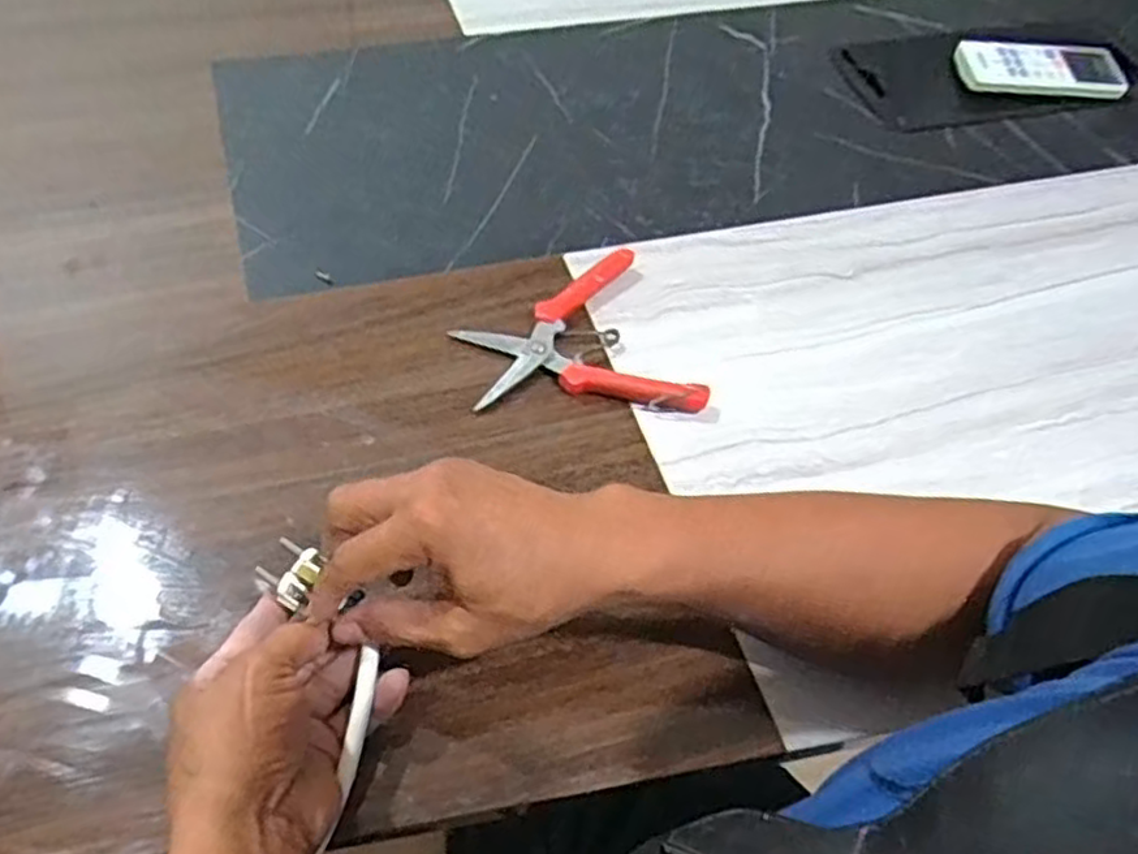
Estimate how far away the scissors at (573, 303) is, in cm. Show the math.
Edges: (475, 402), (709, 402)
Real size across the line of sight ≈ 15.5 cm
Apparent size = 709 - 475 = 234 px
Focal length ≈ 840 px
Distance = focal length * real size / apparent size = 840 * 15.5 / 234 = 55.6 cm
